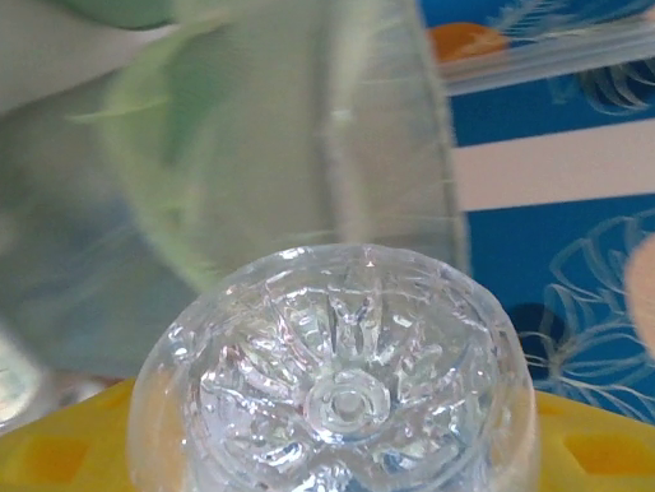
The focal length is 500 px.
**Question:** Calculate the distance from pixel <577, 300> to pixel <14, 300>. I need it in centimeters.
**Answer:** Approximately 69.8 centimeters

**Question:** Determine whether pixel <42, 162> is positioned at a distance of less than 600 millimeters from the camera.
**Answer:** Yes

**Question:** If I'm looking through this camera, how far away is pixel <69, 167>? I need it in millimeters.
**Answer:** Approximately 262 millimeters

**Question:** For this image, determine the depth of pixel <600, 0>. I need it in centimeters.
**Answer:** Approximately 66.9 centimeters

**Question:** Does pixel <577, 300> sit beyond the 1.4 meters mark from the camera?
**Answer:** No

